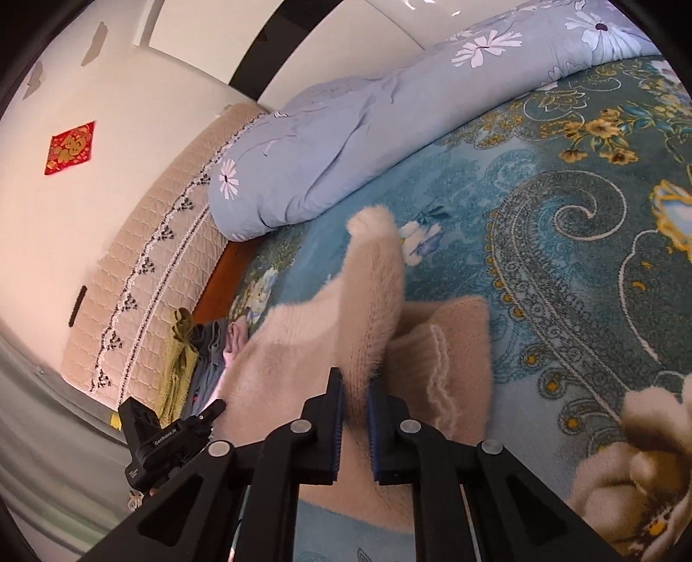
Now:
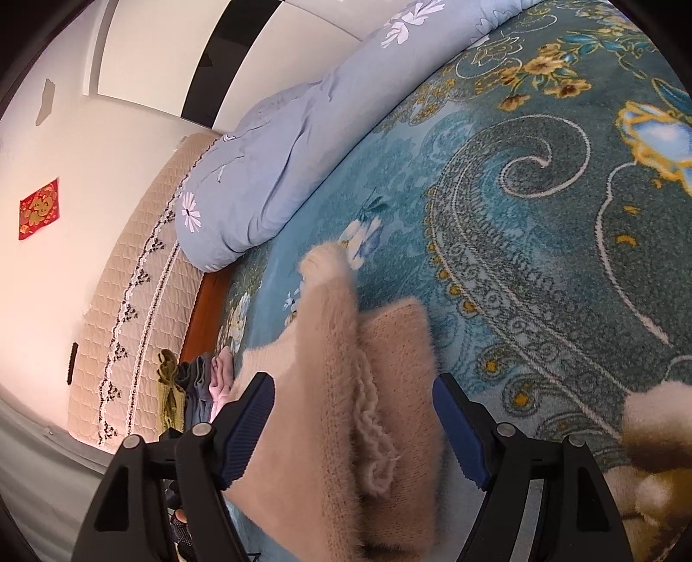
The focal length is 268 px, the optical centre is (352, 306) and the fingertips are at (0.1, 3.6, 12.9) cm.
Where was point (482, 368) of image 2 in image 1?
[524, 360]
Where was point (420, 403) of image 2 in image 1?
[479, 377]
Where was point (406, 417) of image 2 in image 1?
[468, 385]
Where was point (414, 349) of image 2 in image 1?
[479, 334]
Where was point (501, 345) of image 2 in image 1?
[540, 344]
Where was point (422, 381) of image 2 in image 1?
[482, 360]
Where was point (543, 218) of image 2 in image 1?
[583, 257]
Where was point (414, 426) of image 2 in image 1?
[473, 393]
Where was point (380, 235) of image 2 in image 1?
[440, 240]
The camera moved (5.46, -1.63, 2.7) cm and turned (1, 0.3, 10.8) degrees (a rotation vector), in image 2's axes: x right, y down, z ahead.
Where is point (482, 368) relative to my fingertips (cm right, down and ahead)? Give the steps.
Same point in image 1: (524, 360)
Lens distortion: too large to triangulate
Depth: about 13.1 cm
Right of the camera: about 7.1 cm
Down from the camera: about 3.4 cm
From the fingertips = (right, down, depth) - fingertips = (7.1, 3.4, 13.1) - (0.1, 3.6, 12.9) = (7.0, -0.2, 0.2) cm
Is that point where the fingertips would close? no
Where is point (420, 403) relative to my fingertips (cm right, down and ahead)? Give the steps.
Same point in image 1: (479, 377)
Lens distortion: too large to triangulate
Depth: about 13.4 cm
Right of the camera: about 3.7 cm
Down from the camera: about 5.2 cm
From the fingertips = (right, down, depth) - fingertips = (3.7, 5.2, 13.4) - (0.1, 3.6, 12.9) = (3.6, 1.6, 0.5) cm
Is that point where the fingertips would close? maybe
